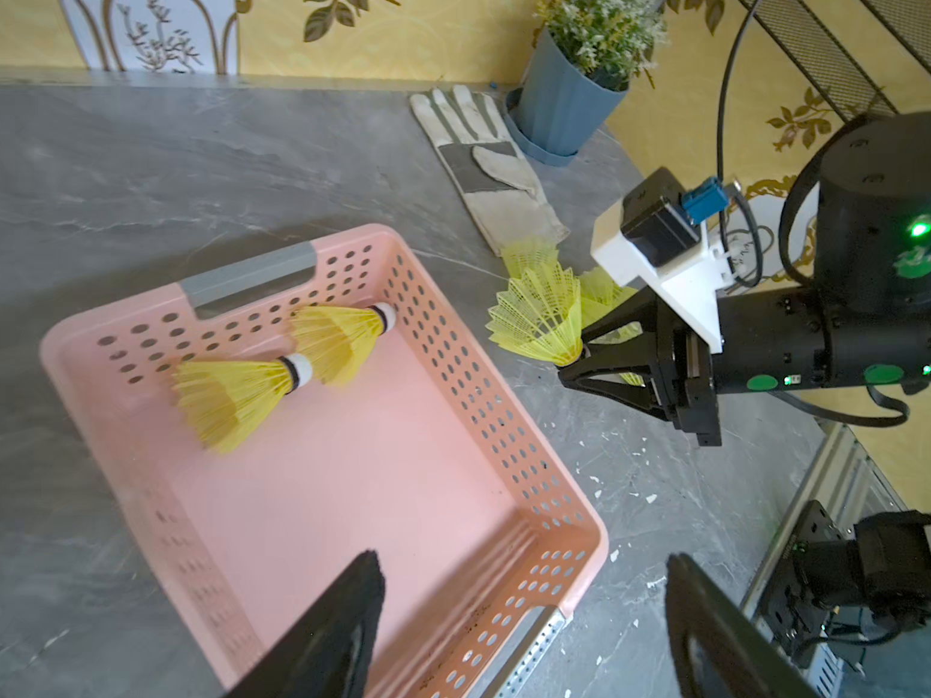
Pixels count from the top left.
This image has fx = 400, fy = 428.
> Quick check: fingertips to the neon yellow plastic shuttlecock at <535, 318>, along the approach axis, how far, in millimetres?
Looks like 184 millimetres.
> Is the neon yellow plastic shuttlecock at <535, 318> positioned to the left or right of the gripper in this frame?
Easy: right.
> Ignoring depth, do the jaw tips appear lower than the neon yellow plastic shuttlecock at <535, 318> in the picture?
Yes.
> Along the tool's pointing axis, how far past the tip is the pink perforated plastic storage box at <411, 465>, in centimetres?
Roughly 19.3 centimetres ahead of the tips.
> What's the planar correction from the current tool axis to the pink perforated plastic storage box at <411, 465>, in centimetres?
You'd move 8.6 centimetres to the left and 14.4 centimetres down.
